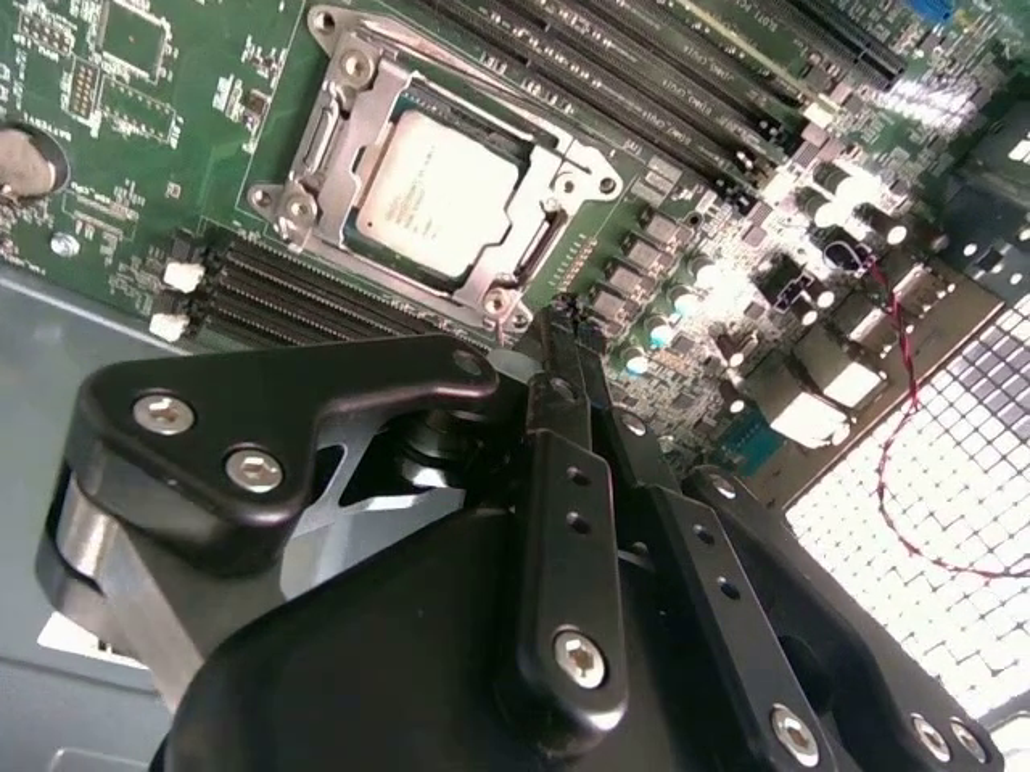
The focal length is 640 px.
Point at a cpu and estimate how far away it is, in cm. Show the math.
Position in the image: (436, 177)
Edge pixels: (378, 169), (504, 233)
Apparent span = sqrt((504 - 378)^2 + (233 - 169)^2) = 141 px
Physical span ≈ 4.3 cm
Distance = focal length * physical span / apparent span = 640 * 4.3 / 141 = 19.5 cm
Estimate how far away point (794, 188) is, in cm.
20.4
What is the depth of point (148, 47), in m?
0.18
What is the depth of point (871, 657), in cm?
8.5
